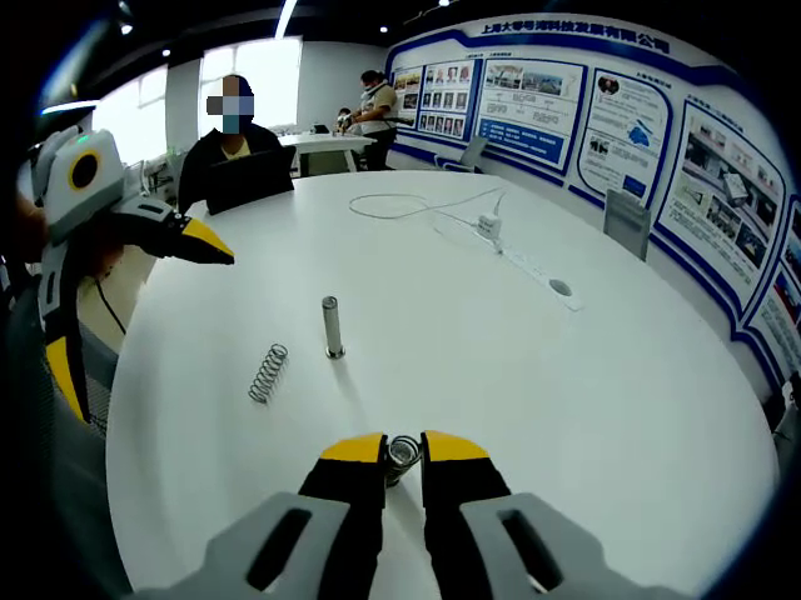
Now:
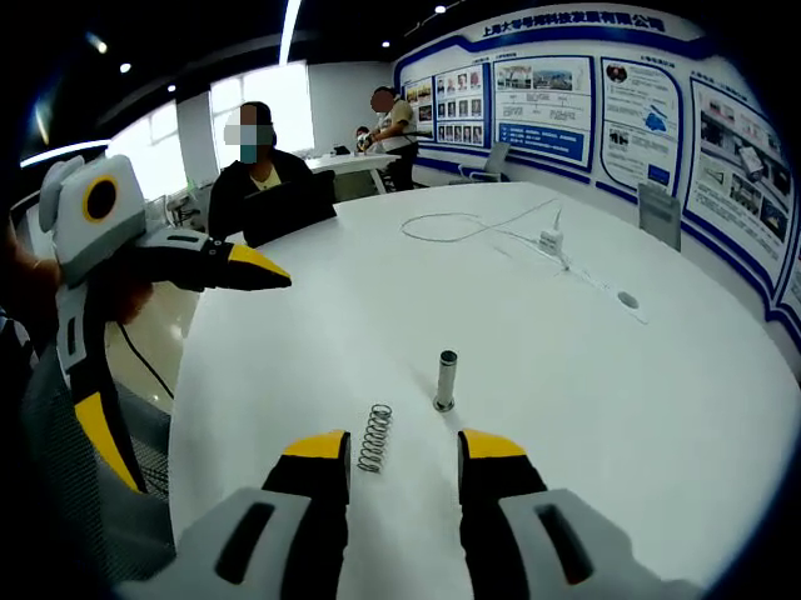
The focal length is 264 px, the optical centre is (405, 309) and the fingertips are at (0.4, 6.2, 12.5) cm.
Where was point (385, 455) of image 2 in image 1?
[274, 389]
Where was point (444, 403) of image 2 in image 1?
[335, 350]
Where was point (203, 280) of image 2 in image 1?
[161, 249]
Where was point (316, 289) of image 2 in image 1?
[262, 256]
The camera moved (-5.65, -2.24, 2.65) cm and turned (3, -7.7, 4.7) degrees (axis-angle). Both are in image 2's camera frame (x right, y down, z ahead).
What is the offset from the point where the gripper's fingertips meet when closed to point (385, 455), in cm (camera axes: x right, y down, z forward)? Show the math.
Match in image 1: (274, 389)
Lens distortion: too large to triangulate
Estimated depth ≈ 16.8 cm
Right of the camera ≈ -1.4 cm
Down from the camera ≈ 10.5 cm
From the fingertips = (right, down, depth) - fingertips = (-1.4, 10.5, 16.8) - (0.4, 6.2, 12.5) = (-1.8, 4.3, 4.3) cm
Between the fingers? no
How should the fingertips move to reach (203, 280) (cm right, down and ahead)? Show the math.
Match in image 1: (161, 249)
Lens distortion: too large to triangulate
Estimated depth ≈ 14.0 cm
Right of the camera ≈ -13.7 cm
Down from the camera ≈ -2.0 cm
From the fingertips = (right, down, depth) - fingertips = (-13.7, -2.0, 14.0) - (0.4, 6.2, 12.5) = (-14.1, -8.2, 1.5) cm
Between the fingers? no
